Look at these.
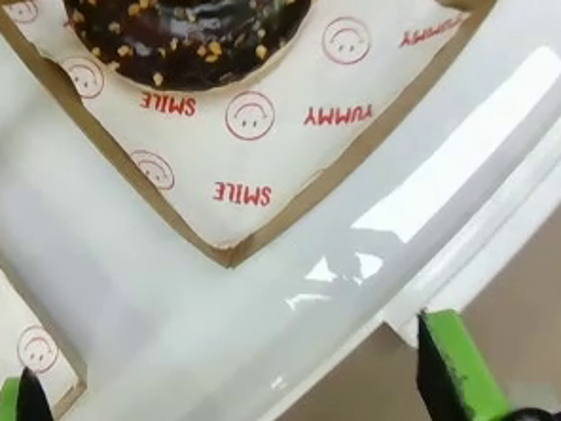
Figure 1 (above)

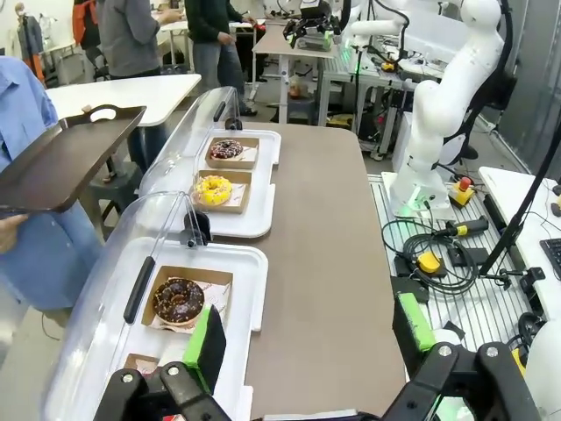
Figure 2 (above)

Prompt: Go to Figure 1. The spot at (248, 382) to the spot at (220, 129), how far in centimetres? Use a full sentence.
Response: In the real scene, the spot at (248, 382) and the spot at (220, 129) are separated by 8.9 centimetres, point to point.

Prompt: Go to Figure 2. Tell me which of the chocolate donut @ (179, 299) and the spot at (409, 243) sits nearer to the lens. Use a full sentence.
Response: Out of the chocolate donut @ (179, 299) and the spot at (409, 243), closest to the camera is the chocolate donut @ (179, 299).

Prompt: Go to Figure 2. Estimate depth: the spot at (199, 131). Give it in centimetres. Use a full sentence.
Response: Looking through the camera, the spot at (199, 131) is about 65.5 centimetres away.

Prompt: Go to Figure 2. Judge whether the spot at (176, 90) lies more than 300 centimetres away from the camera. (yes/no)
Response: No

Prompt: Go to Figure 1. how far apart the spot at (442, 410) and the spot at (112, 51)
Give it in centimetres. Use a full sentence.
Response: The spot at (112, 51) lies at a distance from the spot at (442, 410) of about 15.9 centimetres.

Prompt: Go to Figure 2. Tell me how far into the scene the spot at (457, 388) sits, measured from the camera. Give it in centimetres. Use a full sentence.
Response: The estimated depth of the spot at (457, 388) from the camera is 8.3 centimetres.

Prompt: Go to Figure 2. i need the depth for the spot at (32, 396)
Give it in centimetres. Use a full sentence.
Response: The depth at the spot at (32, 396) is 103.3 centimetres.

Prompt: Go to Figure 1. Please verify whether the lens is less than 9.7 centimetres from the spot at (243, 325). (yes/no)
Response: No

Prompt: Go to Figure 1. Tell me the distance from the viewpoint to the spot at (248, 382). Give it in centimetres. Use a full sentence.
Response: The range from the camera to the spot at (248, 382) is 23.5 centimetres.

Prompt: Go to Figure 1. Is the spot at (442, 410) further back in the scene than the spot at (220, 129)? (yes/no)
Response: No

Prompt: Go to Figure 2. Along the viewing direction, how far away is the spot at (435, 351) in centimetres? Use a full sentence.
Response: Measured from the camera, the spot at (435, 351) is 8.7 centimetres away.

